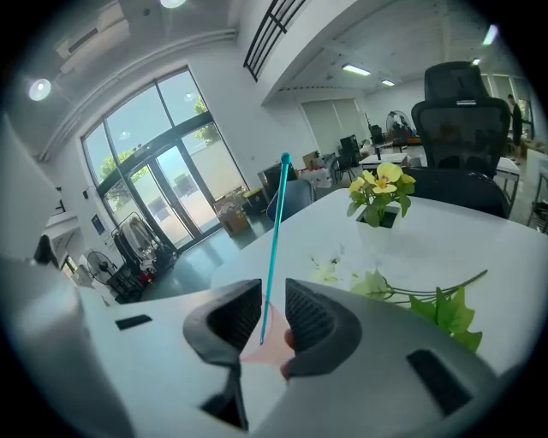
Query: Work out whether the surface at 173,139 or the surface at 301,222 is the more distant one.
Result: The surface at 173,139 lies farther out.
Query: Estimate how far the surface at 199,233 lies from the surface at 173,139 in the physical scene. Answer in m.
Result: The distance is about 2.31 m.
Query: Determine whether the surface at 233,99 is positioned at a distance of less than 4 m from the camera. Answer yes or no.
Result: yes
